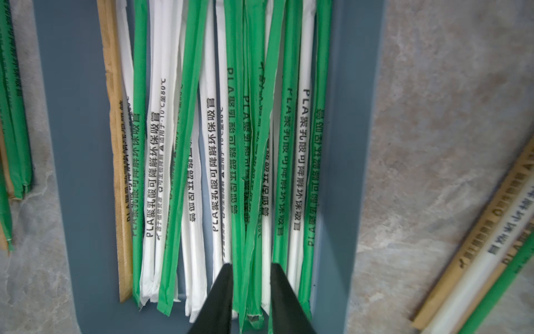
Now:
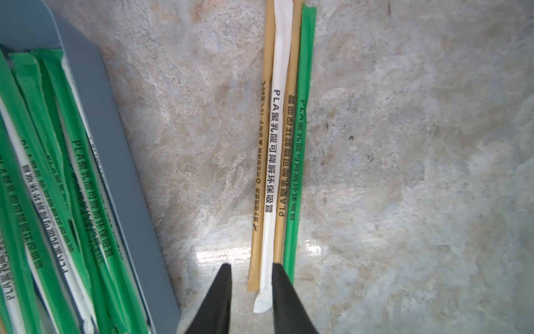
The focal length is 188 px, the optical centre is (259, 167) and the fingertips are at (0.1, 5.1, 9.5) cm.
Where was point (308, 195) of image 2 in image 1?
out of view
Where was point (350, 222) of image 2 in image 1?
out of view
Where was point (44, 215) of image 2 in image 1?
[214, 162]
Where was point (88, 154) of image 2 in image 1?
[294, 109]
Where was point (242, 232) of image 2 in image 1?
[430, 260]
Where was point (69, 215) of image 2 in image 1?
[246, 172]
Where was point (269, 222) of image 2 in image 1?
[487, 265]
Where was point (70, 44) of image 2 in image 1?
out of view
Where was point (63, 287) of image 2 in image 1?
[209, 246]
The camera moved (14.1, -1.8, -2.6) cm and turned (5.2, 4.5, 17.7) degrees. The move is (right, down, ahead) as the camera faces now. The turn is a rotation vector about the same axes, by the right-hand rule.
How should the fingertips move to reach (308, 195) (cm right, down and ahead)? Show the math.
Match in image 1: out of view, so can't triangulate
Estimated depth ≈ 15.9 cm
Right of the camera = (x − centre x) × depth / focal length = (308 − 259) × 15.9 / 188 = 4.1 cm
Down from the camera = (y − centre y) × depth / focal length = (195 − 167) × 15.9 / 188 = 2.4 cm
From the fingertips = (right, down, depth) − fingertips = (4.1, 2.4, 15.9) − (0.1, 5.1, 9.5) = (4.0, -2.7, 6.4) cm
Between the fingers? no
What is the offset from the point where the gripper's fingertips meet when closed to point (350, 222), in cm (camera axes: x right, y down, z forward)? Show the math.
Match in image 1: out of view, so can't triangulate
Estimated depth ≈ 15.9 cm
Right of the camera ≈ 7.7 cm
Down from the camera ≈ 4.4 cm
From the fingertips = (right, down, depth) − fingertips = (7.7, 4.4, 15.9) − (0.1, 5.1, 9.5) = (7.6, -0.7, 6.4) cm
Between the fingers? no
